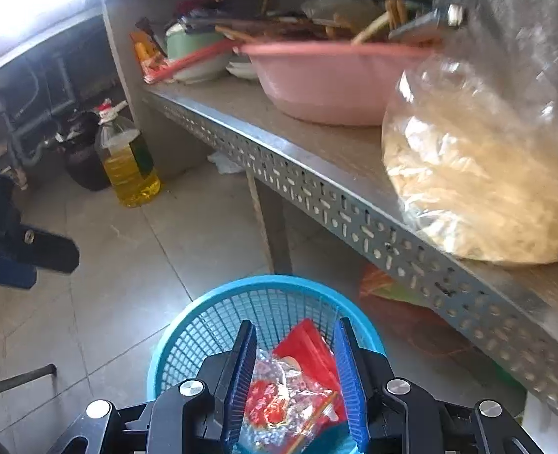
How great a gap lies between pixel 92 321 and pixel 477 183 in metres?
0.74

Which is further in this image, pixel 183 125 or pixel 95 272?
pixel 95 272

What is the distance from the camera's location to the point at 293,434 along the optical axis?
292 millimetres

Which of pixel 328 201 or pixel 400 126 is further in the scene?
pixel 328 201

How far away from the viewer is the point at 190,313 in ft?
1.13

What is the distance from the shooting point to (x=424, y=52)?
191 mm

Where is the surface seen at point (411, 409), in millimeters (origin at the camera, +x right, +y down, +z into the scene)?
(32, 44, 61)

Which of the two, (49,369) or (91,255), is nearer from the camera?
(49,369)

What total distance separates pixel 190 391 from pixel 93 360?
61.6 centimetres

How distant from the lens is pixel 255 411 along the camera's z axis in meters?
0.33

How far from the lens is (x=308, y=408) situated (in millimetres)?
311

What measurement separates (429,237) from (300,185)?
13.6 centimetres

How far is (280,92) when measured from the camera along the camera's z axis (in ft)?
1.00

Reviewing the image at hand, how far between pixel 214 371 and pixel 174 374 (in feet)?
0.91

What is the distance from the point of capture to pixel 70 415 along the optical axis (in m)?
0.42

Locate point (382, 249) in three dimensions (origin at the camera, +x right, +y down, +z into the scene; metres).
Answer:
(0.076, 0.016, 0.220)

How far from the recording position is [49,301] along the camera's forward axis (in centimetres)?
65.4
